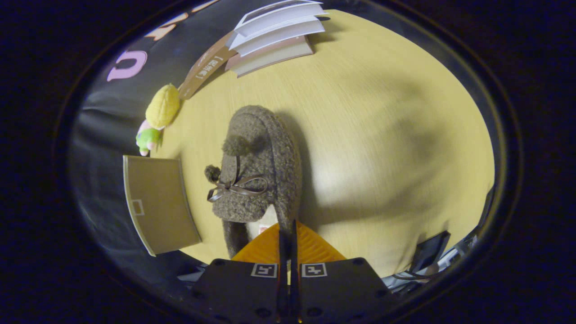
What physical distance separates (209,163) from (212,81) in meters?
0.262

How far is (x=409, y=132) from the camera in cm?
13.9

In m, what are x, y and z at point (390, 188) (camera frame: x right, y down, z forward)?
(0.120, 0.029, 0.149)

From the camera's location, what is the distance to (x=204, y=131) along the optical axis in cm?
27.8

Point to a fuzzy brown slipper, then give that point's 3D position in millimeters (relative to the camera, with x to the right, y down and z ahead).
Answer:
(261, 167), at (-28, -1, 135)

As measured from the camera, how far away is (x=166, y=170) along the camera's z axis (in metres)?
0.279

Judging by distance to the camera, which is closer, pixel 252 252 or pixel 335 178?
pixel 252 252

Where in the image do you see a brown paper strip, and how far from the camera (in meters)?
[204, 70], 0.229 meters

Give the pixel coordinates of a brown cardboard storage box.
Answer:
(157, 202)

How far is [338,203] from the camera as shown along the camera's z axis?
0.171 metres

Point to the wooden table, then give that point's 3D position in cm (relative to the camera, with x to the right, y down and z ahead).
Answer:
(382, 135), at (11.2, -4.6, 15.3)

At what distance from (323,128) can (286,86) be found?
0.105 m

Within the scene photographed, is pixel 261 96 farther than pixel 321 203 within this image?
Yes

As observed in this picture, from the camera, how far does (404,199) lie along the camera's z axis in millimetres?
141

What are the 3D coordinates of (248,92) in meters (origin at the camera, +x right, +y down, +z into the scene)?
(-0.079, -0.158, 0.231)

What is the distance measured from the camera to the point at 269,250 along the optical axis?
90mm

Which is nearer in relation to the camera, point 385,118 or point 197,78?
point 385,118

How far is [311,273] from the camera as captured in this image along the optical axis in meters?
0.057

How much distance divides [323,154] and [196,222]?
0.351 meters

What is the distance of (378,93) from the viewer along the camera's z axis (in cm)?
15.3

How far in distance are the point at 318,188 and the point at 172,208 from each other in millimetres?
345
